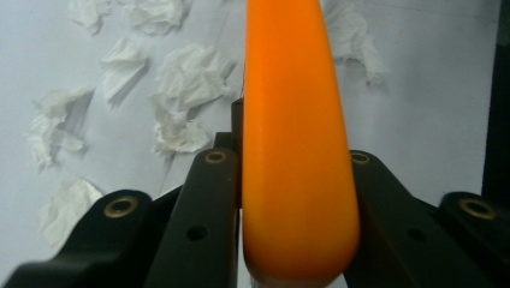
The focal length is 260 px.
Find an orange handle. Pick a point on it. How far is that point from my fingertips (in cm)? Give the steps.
Where the fingertips would meet: pixel (266, 132), depth ≈ 10.8 cm
Orange handle: pixel (300, 205), depth ≈ 6.4 cm
Ahead = object depth − fingertip depth = 6.4 − 10.8 = -4.4 cm
Right of the fingertips ≈ 0.6 cm
Down from the fingertips ≈ 2.0 cm
Distance = √(ahead² + right² + down²) = √((-4.4)² + 0.6² + 2.0²) = 4.9 cm
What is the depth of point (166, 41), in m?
0.221
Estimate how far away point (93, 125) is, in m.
0.209
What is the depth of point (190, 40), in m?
0.218
